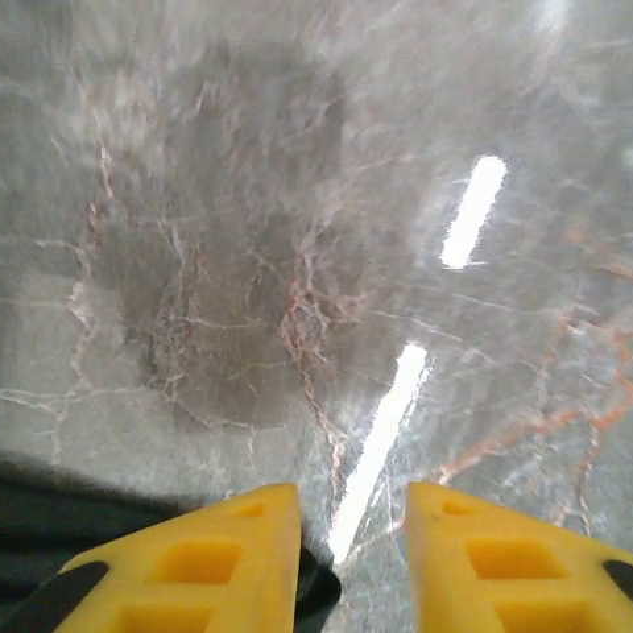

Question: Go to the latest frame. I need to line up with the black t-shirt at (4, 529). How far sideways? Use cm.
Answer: Left: 7.0 centimetres.

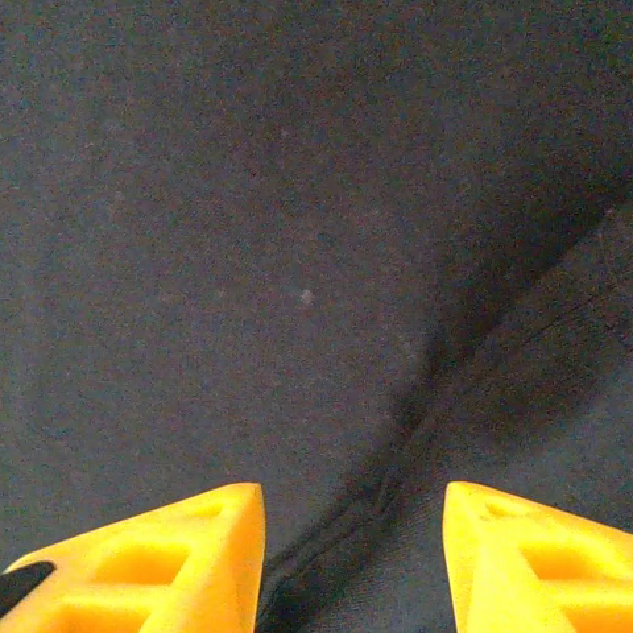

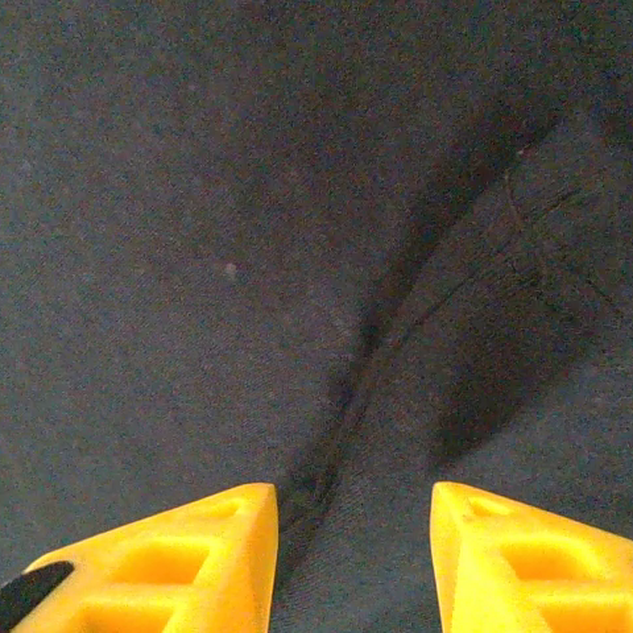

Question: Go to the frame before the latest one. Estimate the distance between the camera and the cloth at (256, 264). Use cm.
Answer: Approx. 13.9 centimetres.

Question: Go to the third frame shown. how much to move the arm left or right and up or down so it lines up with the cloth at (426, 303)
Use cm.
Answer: Right: 1.6 centimetres / up: 2.4 centimetres.

